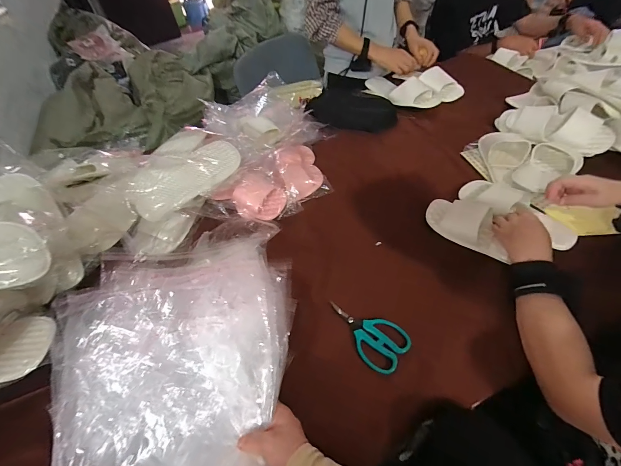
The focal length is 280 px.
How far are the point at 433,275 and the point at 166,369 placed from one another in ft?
1.581

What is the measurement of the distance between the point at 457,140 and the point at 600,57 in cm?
105.7

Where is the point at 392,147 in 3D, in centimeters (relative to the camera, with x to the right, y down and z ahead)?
(25.1, -26.1, 86.1)

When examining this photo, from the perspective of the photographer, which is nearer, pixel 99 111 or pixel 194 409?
pixel 194 409

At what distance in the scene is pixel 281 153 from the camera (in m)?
0.761

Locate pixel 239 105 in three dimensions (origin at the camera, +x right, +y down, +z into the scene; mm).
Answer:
(-260, -465, 1026)

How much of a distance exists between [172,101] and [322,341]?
182.9cm

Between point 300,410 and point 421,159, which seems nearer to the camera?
point 300,410

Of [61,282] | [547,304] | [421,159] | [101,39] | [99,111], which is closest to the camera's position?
[547,304]

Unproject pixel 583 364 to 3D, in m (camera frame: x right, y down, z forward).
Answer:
(0.376, 0.181, 0.389)

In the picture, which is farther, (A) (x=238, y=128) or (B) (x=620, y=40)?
(B) (x=620, y=40)

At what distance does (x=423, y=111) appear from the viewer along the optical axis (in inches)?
35.87

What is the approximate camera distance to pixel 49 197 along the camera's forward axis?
0.660 m

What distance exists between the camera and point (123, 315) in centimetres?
42.2

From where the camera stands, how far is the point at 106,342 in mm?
391

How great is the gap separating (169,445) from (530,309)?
0.570 m

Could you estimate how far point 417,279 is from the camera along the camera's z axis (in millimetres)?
550

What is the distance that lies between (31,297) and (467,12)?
6.882ft

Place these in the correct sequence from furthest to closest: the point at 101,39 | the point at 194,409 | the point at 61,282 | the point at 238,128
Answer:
the point at 101,39 > the point at 238,128 > the point at 61,282 > the point at 194,409

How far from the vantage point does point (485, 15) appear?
1464mm

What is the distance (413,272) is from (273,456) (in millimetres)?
386

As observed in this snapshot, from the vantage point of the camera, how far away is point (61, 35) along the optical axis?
1.961 meters

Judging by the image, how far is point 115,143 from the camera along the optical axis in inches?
54.22
